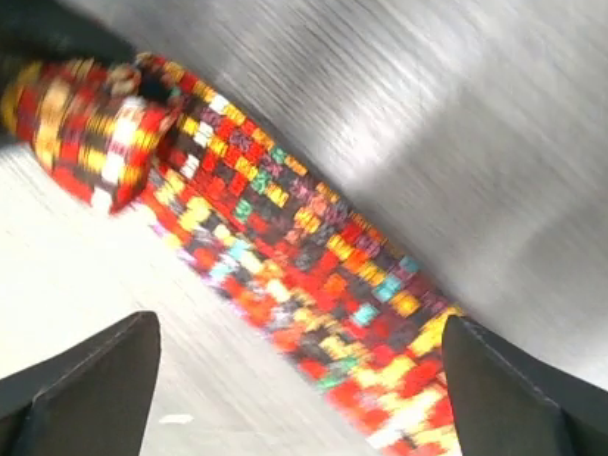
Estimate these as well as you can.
What's the distance to pixel column 342, row 289 from the camera position (cm)?
Answer:
Approx. 20.4 centimetres.
Tell me the distance from the viewpoint to pixel column 329, row 381. Report lengths in cm.
Answer:
Approx. 21.8 centimetres.
Distance from pixel column 493, row 5 to pixel column 276, row 111 (cm)?
Answer:
Approx. 7.8 centimetres.
Is pixel column 598, row 419 at less than 5 centimetres from the camera? Yes or no?
Answer:
No.
In this picture, how far from the camera is pixel column 521, row 78 (cm)?
Answer:
Approx. 17.1 centimetres.
